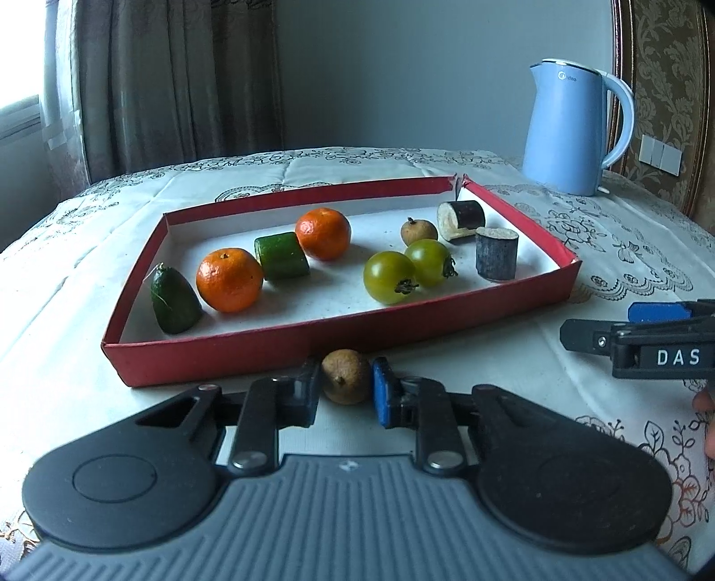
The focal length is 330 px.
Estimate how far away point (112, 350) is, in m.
0.137
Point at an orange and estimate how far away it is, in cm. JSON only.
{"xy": [229, 277], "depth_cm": 19.1}
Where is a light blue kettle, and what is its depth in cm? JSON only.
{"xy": [564, 154], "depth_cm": 43.3}
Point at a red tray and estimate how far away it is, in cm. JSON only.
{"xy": [326, 293], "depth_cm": 22.6}
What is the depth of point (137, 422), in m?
0.068
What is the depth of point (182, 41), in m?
0.665
